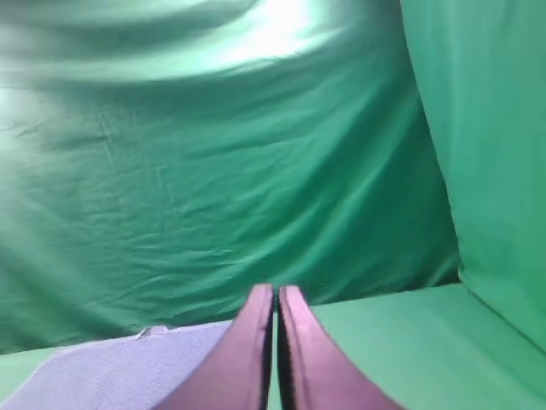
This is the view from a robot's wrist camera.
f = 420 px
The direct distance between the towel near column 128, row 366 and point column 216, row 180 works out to thirty-five centimetres.
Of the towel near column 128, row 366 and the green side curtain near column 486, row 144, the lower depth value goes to the green side curtain.
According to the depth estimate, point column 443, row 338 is fifty-eight centimetres from the camera.
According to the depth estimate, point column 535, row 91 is forty-one centimetres from the camera.
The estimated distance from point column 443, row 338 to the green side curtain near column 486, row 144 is twenty-seven centimetres.
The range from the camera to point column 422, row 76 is sixty-seven centimetres.
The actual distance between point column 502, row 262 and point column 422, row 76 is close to thirty centimetres.
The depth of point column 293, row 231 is seventy-seven centimetres.
